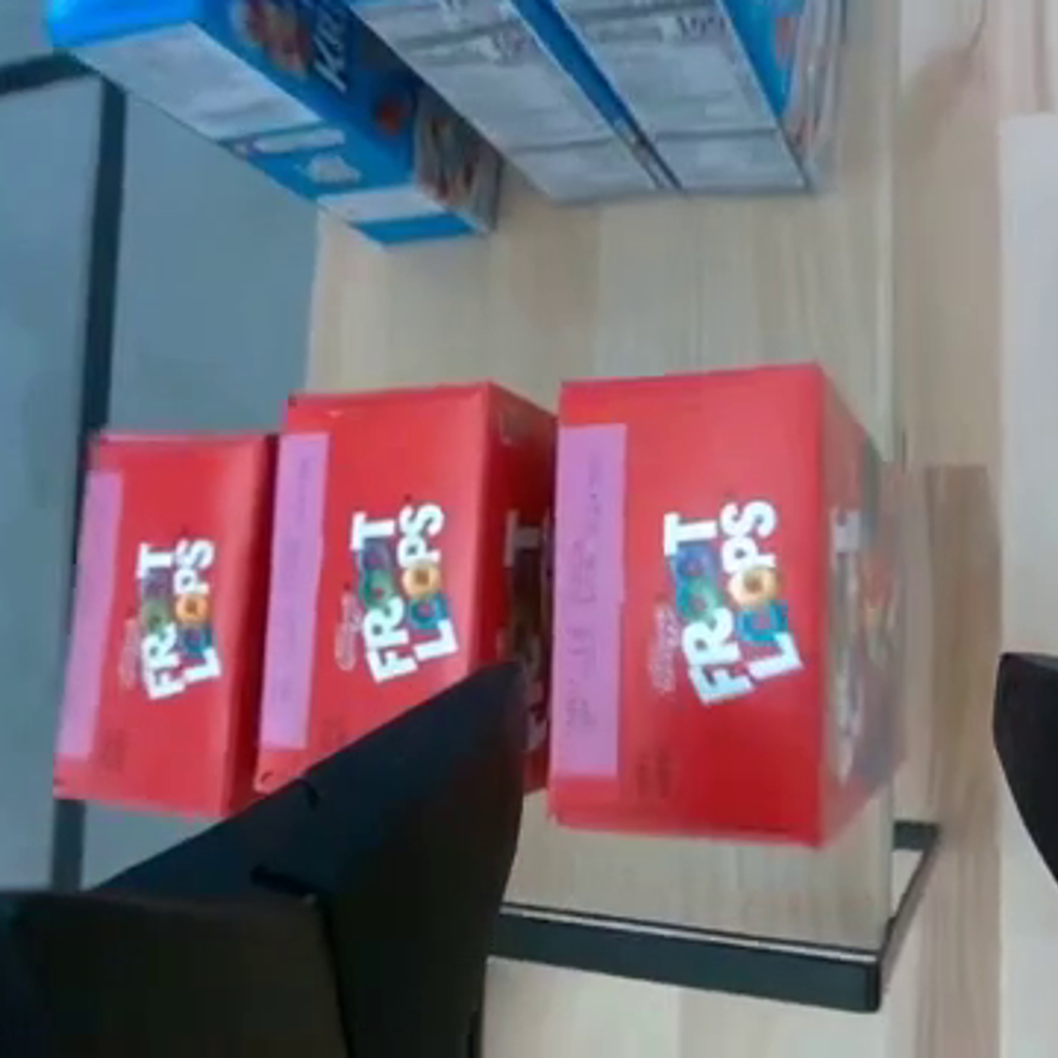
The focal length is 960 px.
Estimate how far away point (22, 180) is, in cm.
184.0
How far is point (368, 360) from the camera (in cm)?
31.7
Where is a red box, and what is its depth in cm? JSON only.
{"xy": [157, 724], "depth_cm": 17.5}
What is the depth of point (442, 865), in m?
0.080
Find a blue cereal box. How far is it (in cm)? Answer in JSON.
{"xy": [718, 63], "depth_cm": 21.4}
